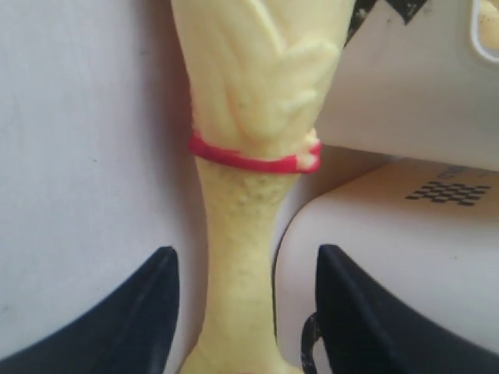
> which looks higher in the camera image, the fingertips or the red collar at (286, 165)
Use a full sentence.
The red collar at (286, 165) is higher in the camera image.
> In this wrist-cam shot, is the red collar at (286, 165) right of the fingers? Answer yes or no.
Yes.
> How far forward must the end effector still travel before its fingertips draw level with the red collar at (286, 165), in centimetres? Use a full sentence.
The forward distance from the fingertips along the gripper's pointing direction to the red collar at (286, 165) is 1.1cm.
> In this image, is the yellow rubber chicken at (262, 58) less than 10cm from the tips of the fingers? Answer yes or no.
Yes.
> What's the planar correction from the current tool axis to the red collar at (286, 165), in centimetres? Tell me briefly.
Go 1.3cm to the right and 3.1cm up.
